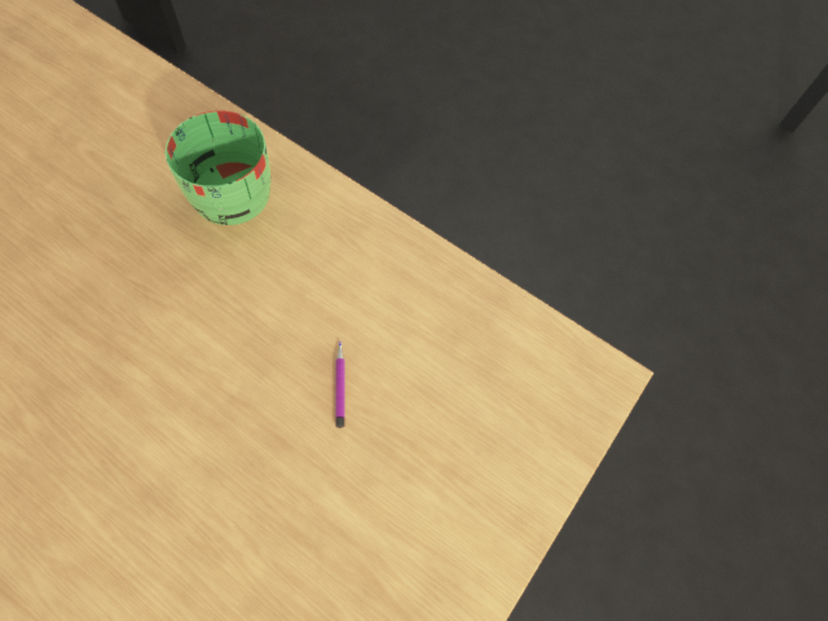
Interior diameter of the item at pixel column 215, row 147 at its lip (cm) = 10
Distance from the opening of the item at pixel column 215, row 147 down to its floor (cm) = 7
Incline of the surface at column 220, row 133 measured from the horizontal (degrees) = 87
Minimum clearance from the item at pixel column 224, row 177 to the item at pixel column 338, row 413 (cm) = 18
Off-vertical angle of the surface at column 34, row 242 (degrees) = 90
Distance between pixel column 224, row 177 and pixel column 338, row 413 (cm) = 32
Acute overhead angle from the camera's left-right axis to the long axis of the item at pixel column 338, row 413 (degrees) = 87
